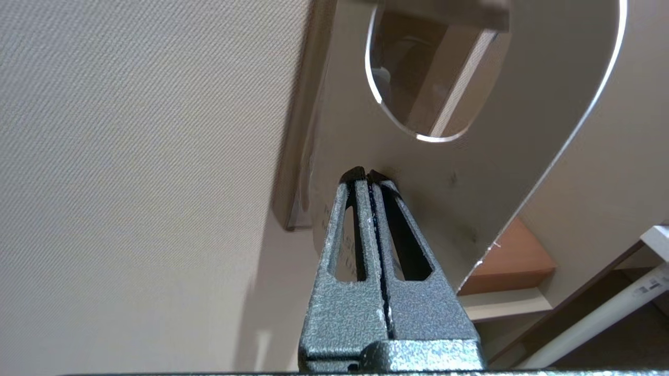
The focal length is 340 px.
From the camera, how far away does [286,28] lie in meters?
0.16

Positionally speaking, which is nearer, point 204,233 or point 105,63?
point 105,63

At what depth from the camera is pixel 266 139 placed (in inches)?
7.59

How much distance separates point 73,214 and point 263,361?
0.28 m

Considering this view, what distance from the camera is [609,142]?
27.79 inches

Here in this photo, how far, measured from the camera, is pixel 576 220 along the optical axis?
0.77 metres

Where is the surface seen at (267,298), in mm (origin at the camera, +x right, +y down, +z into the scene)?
(-59, 93, 305)

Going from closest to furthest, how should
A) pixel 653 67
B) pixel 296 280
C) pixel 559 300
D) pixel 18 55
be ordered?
pixel 18 55 → pixel 296 280 → pixel 653 67 → pixel 559 300

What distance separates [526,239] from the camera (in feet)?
2.74

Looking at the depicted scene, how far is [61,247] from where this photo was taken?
20.4cm

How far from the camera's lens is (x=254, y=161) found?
20.1cm

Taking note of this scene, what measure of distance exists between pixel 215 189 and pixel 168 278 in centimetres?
9.2

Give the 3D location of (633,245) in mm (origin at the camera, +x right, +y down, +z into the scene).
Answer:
(590, 101, 665)

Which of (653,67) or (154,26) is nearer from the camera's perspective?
(154,26)

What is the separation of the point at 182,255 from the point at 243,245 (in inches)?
1.61

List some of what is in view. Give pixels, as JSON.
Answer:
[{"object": "sign", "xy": [470, 173]}]

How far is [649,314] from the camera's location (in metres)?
1.49

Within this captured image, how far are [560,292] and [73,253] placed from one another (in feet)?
3.06
